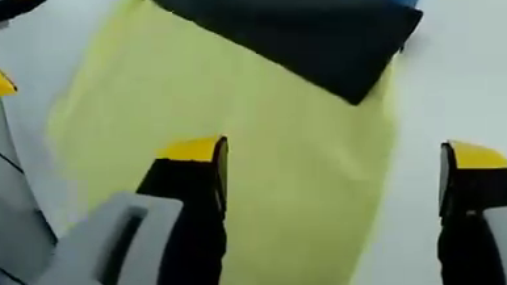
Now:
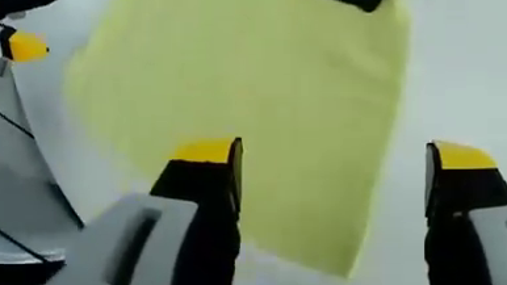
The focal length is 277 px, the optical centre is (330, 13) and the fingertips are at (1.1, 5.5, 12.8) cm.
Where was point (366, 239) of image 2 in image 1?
out of view
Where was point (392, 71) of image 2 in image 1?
[376, 176]
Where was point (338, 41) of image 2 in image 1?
[321, 136]
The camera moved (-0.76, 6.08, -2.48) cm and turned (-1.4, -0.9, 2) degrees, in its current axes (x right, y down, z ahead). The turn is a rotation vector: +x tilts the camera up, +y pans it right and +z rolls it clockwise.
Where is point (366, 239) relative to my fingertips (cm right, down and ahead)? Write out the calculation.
In image 1: out of view, so can't triangulate
Estimated depth ≈ 11.6 cm
Right of the camera ≈ 2.0 cm
Down from the camera ≈ 12.7 cm
From the fingertips = (right, down, depth) − fingertips = (2.0, 12.7, 11.6) − (1.1, 5.5, 12.8) = (0.9, 7.2, -1.2) cm
If I closed now, would that point be between the fingertips? no
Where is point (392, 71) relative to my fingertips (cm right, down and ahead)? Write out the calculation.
In image 1: (376, 176)
Lens distortion: too large to triangulate
Estimated depth ≈ 18.1 cm
Right of the camera ≈ 4.2 cm
Down from the camera ≈ 3.9 cm
From the fingertips = (right, down, depth) − fingertips = (4.2, 3.9, 18.1) − (1.1, 5.5, 12.8) = (3.1, -1.6, 5.3) cm
If I closed now, would that point be between the fingertips? no
